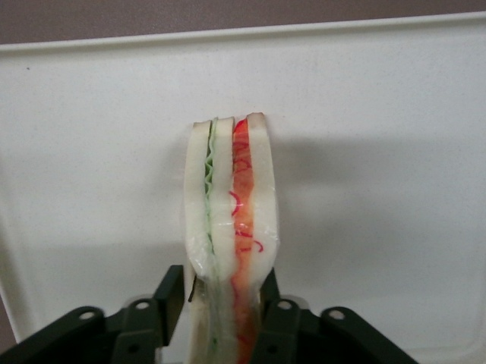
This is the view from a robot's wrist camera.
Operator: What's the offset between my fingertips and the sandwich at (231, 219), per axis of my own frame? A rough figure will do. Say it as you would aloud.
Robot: One centimetre right; four centimetres up; two centimetres back.
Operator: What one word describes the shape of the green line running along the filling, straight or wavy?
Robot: Wavy
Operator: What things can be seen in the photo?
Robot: A sandwich, a pale tray and black gripper fingers
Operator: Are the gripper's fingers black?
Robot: Yes, they are black.
